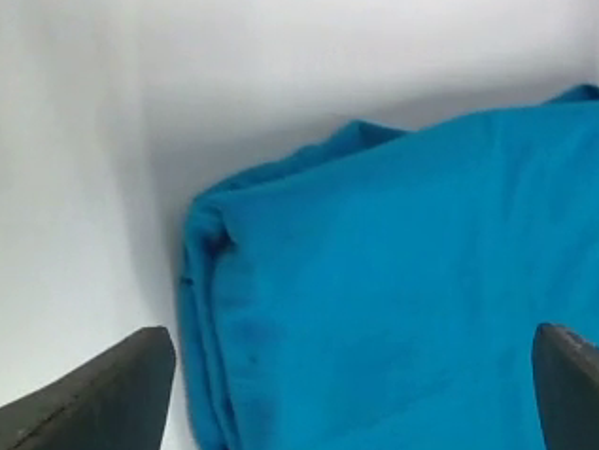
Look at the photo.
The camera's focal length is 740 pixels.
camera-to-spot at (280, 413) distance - 8.4 inches
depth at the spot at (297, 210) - 8.1 inches
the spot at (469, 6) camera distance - 11.1 inches
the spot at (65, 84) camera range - 7.7 inches
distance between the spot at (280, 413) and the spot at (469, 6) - 6.7 inches
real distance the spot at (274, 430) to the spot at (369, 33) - 5.3 inches
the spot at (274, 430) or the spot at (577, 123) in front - the spot at (274, 430)
